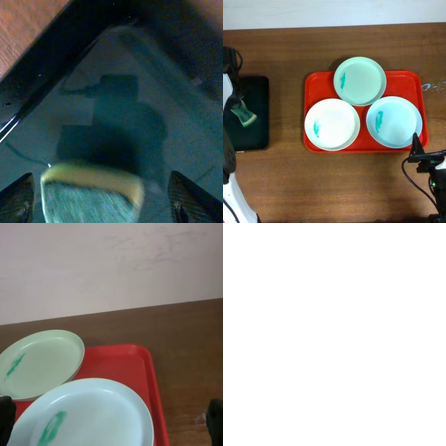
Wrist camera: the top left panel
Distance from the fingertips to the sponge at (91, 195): one inch.
